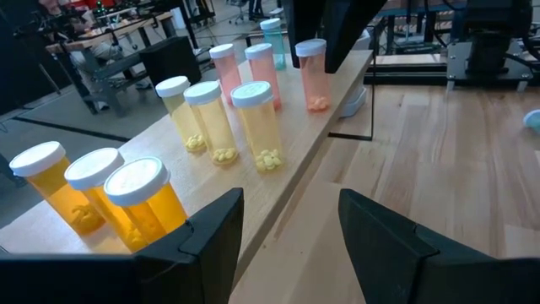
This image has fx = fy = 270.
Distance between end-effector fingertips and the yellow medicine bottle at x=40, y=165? Close to 150 mm.
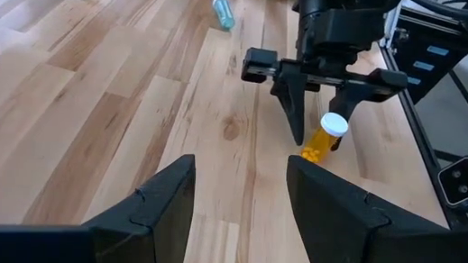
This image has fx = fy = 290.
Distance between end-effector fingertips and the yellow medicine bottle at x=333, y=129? Close to 206 mm.
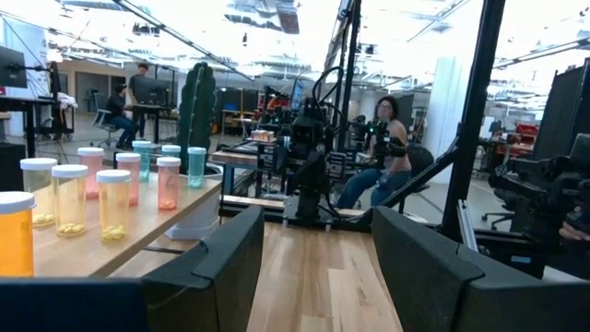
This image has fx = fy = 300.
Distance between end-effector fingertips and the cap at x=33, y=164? Close to 298 mm.
